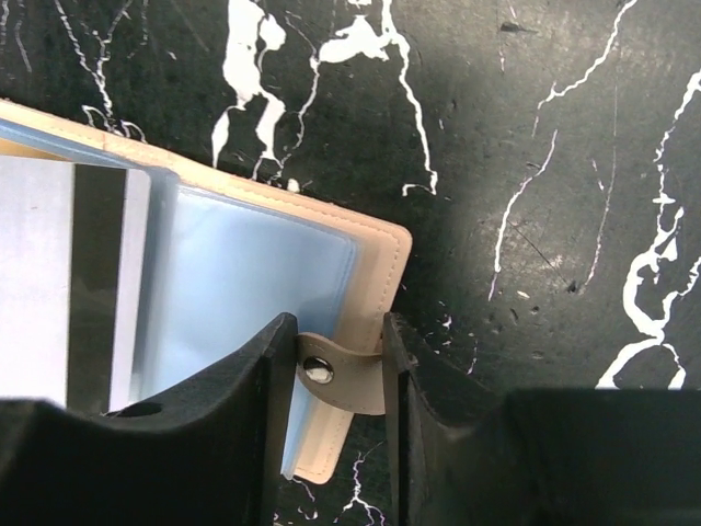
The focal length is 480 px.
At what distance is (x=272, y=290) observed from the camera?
15.6 cm

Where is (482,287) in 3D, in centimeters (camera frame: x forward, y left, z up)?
(15.0, -4.2, -0.8)

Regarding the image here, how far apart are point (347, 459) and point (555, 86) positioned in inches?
5.84

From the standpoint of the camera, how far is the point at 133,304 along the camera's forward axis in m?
0.15

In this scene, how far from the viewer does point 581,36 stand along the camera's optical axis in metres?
0.12

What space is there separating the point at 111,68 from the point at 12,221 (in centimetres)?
5.5

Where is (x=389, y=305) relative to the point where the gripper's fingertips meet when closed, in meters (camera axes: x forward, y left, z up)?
(0.004, -0.017, 0.006)

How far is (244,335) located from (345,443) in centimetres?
5.9

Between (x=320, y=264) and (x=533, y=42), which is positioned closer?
(x=533, y=42)

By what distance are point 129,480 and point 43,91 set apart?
147 millimetres

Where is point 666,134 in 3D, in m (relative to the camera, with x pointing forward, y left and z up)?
(0.126, -0.086, 0.035)

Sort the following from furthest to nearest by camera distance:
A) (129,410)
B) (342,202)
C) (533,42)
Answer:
(342,202), (533,42), (129,410)

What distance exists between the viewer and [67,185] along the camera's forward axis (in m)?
0.13

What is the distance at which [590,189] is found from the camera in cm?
13.5

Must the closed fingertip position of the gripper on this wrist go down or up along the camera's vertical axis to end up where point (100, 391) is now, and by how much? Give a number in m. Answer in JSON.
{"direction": "down", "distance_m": 0.023}

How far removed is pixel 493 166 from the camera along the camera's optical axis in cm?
13.7

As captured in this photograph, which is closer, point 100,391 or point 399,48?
point 399,48

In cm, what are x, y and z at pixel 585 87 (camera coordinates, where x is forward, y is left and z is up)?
(12.6, -6.3, 4.7)

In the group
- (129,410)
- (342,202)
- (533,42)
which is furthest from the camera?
(342,202)

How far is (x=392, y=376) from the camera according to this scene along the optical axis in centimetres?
11.4

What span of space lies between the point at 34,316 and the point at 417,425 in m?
0.12

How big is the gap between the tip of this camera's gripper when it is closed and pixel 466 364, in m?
0.05

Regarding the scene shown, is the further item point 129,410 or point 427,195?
point 427,195

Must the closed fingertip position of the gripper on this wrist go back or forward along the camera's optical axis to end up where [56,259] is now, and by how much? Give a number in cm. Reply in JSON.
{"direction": "back", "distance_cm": 1.8}

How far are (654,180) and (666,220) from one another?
0.01 meters

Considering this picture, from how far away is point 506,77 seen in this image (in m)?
0.13

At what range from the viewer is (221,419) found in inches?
2.77
